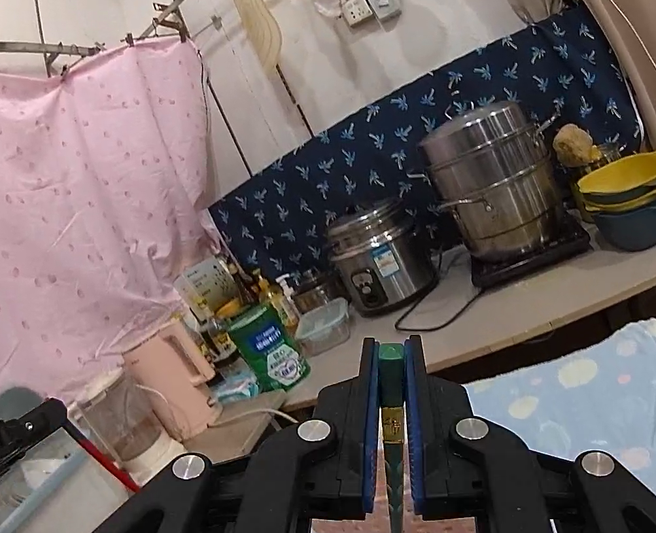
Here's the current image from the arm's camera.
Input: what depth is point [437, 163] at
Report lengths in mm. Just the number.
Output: 832
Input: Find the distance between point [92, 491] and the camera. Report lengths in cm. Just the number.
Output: 48.5
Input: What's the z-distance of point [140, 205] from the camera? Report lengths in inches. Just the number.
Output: 46.4
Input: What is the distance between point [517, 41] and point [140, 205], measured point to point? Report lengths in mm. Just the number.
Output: 1233
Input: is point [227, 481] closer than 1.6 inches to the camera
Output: no
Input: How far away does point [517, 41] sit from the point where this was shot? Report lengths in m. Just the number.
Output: 0.936
